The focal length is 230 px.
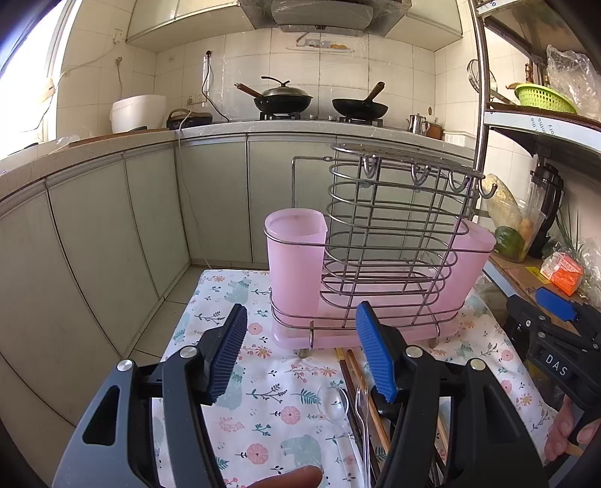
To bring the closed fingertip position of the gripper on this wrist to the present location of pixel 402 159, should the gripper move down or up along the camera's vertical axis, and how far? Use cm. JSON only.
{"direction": "up", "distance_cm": 10.1}

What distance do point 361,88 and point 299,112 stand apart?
51.6 cm

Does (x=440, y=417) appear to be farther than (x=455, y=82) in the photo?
No

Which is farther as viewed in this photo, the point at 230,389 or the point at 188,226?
the point at 188,226

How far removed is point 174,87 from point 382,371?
193.6 cm

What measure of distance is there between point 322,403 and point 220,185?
1027 millimetres

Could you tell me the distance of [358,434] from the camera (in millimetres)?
170

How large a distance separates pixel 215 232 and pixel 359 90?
127.8 centimetres

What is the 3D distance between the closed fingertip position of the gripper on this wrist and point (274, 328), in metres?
0.16

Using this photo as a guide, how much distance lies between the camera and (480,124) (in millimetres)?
444

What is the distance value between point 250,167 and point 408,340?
94.8 cm

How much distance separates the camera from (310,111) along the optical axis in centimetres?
133.7

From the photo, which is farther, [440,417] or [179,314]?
[179,314]

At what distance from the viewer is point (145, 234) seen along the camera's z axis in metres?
0.81

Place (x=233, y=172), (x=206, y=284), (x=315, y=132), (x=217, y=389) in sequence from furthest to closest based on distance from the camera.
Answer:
(x=233, y=172) → (x=315, y=132) → (x=206, y=284) → (x=217, y=389)

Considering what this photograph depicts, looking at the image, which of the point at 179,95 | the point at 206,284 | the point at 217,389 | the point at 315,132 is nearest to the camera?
the point at 217,389

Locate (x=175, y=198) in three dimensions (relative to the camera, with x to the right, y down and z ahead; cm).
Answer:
(-63.1, -24.8, 102.3)

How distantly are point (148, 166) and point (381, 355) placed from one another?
1.02m

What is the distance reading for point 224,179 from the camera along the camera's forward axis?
101.5cm

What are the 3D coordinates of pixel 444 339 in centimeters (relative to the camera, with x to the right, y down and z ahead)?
(22.1, 14.1, 28.6)

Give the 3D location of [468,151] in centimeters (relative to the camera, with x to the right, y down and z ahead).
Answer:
(84.9, -48.8, 87.1)

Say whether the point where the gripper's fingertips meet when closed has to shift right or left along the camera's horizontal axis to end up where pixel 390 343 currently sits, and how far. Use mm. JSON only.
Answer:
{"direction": "right", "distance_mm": 35}

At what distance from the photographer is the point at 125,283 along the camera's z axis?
0.67 metres

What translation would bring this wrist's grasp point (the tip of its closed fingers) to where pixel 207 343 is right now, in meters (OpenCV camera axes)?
(-0.036, 0.003, -0.050)

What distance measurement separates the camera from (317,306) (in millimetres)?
268

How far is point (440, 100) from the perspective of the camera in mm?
1148

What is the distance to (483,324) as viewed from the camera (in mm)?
281
